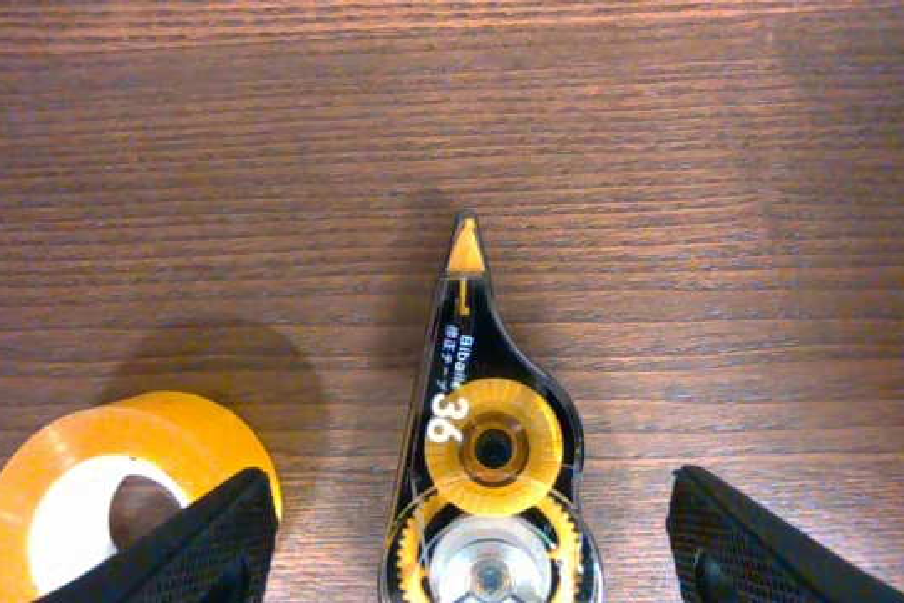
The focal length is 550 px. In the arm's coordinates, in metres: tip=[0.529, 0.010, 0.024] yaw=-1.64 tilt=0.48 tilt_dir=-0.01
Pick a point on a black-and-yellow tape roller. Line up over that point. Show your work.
Black-and-yellow tape roller: pixel (486, 456)
Going straight down, the gripper lands at: (474, 470)
Gap right in the image ≈ 0.002 m
Gap up in the image ≈ 0.003 m
Image right, in the arm's axes = (cos(yaw), sin(yaw)) = (cos(-1.64), sin(-1.64)) = (-0.069, -0.998)
Image up, in the arm's axes = (-sin(yaw), cos(yaw)) = (0.998, -0.069)
Move = gap right × image right + gap up × image up = 0.002 × (-0.069, -0.998) + 0.003 × (0.998, -0.069) = (0.003, -0.002) m
Target = tip + move = (0.529, 0.010) + (0.003, -0.002) = (0.532, 0.008) m
Length of the move = √(0.003² + (-0.002)²) = 0.004 m
Lined up already (within 0.02 m)? 0.004 < 0.02, so yes
